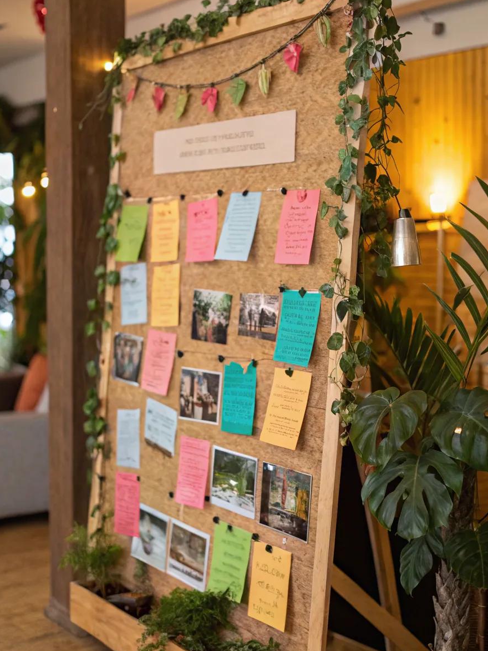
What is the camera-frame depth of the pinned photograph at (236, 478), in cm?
274.6
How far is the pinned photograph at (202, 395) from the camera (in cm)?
291.8
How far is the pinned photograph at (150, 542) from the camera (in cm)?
315.8
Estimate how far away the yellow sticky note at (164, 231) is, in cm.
314.3
